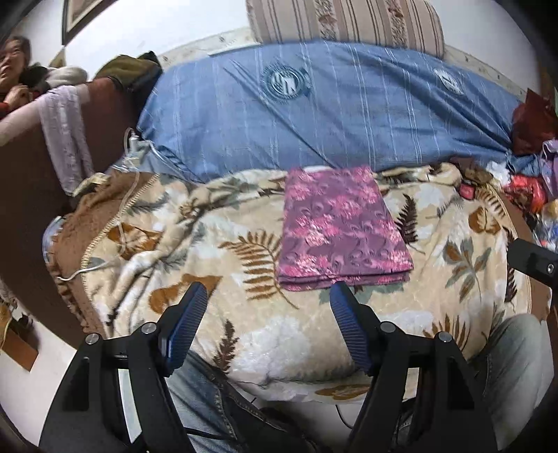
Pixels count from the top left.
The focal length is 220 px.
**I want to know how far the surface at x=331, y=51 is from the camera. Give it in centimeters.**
Estimated at 46.4 cm.

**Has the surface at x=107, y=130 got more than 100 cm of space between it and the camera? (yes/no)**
No.

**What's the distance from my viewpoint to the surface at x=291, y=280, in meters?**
0.315 m from the camera.

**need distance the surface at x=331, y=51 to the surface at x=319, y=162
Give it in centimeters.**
approx 37.0 cm

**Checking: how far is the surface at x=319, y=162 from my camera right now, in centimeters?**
The camera is 57.1 cm from the surface at x=319, y=162.

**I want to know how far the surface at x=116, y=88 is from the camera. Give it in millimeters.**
511 mm from the camera.

